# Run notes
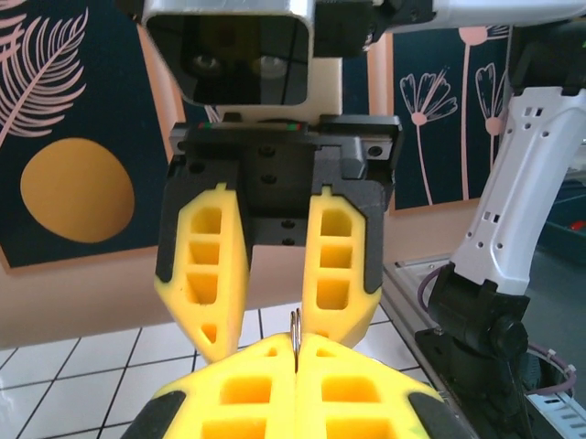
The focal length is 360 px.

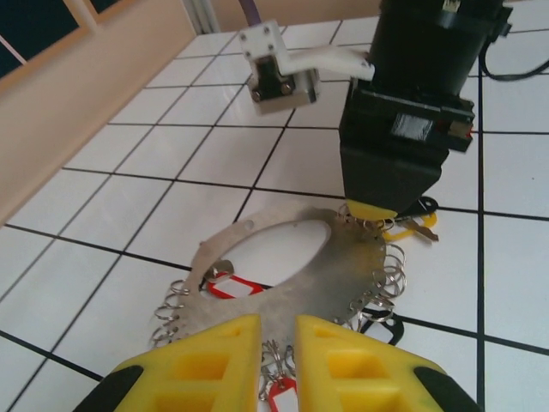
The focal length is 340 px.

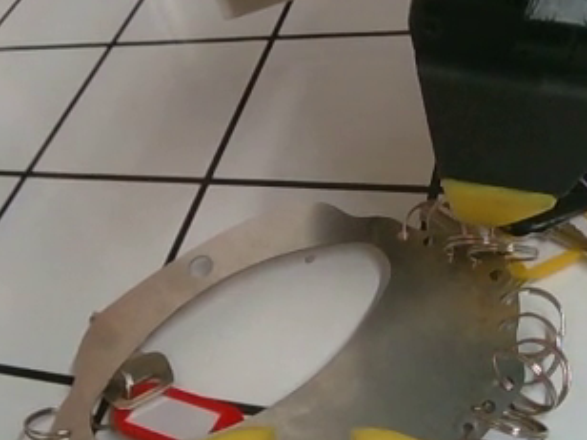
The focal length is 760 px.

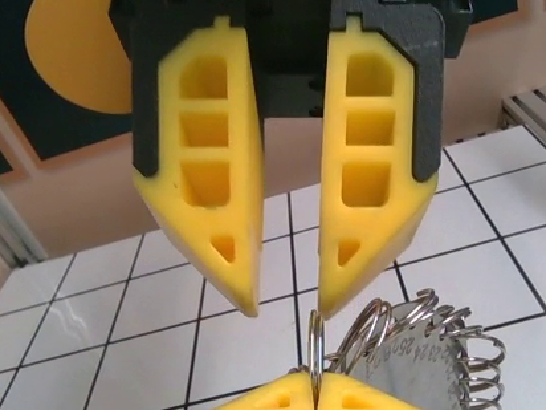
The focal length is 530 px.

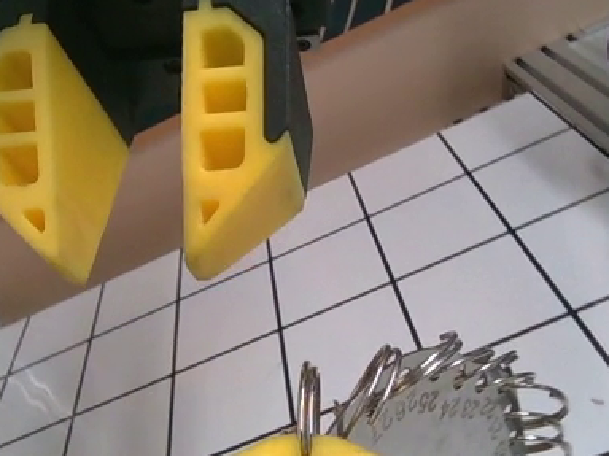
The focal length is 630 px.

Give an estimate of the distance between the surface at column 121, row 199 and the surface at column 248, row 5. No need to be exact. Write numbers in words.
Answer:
six hundred twenty-one millimetres
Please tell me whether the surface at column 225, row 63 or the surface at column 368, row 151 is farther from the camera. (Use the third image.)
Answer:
the surface at column 225, row 63
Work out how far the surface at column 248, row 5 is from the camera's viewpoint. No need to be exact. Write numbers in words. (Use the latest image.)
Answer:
one hundred fifty-one millimetres
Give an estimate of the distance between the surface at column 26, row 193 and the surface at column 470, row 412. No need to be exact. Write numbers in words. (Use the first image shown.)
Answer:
seven hundred eleven millimetres
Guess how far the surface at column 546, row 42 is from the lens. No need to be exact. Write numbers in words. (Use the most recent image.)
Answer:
seven hundred two millimetres
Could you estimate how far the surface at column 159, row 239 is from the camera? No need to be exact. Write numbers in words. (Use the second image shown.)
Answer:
three hundred twenty-seven millimetres
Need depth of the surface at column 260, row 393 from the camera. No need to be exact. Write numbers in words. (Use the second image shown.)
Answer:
two hundred thirteen millimetres
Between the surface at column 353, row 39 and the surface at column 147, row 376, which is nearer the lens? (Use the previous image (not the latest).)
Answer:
the surface at column 353, row 39
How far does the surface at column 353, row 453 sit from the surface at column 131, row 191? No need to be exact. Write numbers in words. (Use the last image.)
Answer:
six hundred eighty-seven millimetres
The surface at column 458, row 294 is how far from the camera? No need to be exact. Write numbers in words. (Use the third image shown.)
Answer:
two hundred fifty-six millimetres
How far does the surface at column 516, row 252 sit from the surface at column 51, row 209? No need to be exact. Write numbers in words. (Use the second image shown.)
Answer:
four hundred sixty-eight millimetres
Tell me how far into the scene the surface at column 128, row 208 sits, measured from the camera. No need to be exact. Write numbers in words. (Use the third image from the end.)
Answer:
three hundred thirty-three millimetres
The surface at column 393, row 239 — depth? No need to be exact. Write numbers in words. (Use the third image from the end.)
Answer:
two hundred eighty millimetres
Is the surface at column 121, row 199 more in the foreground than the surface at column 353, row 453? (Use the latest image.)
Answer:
no
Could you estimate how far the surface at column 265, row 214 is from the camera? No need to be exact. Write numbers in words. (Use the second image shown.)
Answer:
three hundred fourteen millimetres
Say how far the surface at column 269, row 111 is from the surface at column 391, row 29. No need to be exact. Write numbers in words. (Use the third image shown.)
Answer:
seventy-five millimetres
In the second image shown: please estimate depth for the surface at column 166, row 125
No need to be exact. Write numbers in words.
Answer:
four hundred sixty-nine millimetres
